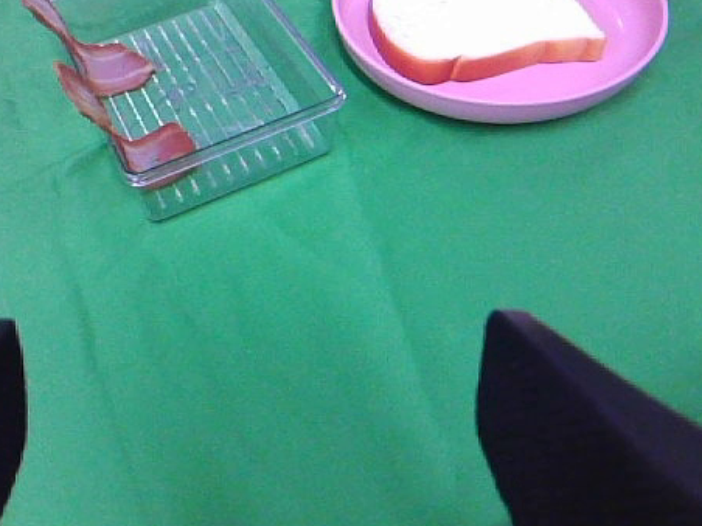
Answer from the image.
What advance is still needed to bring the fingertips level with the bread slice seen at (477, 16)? 15.6 in or so.
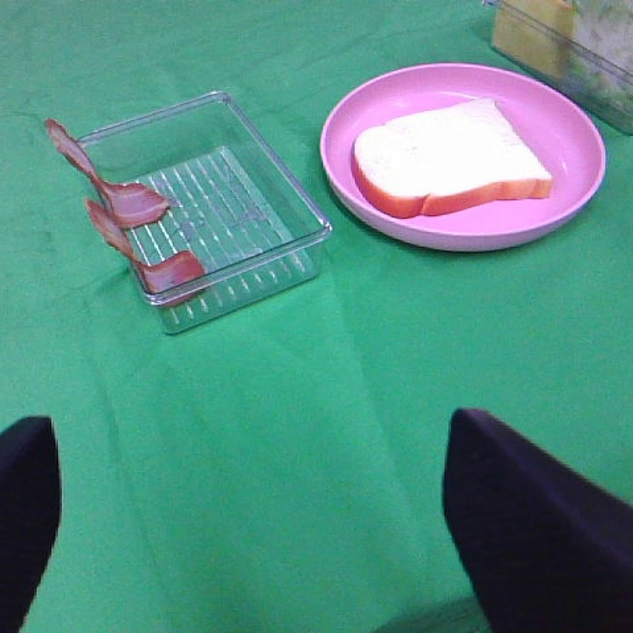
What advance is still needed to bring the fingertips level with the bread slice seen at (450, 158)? 15.7 in or so.
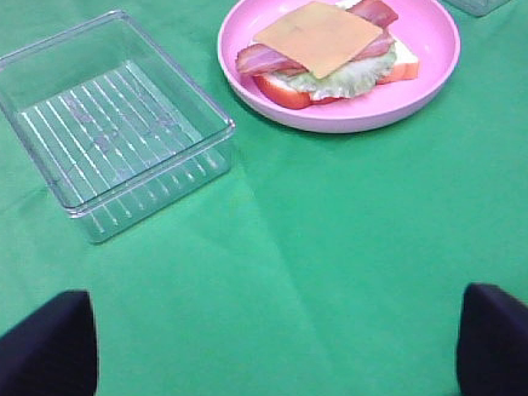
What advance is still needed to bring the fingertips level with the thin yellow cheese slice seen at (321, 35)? 16.5 in or so.
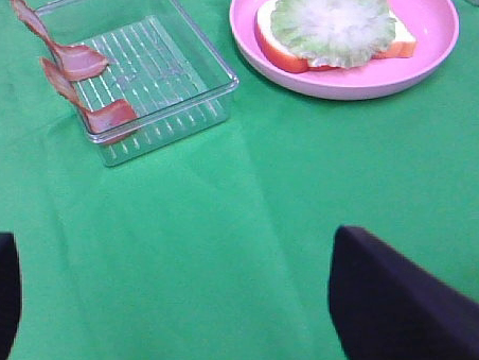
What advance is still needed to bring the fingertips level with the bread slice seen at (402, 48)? 14.9 in or so.
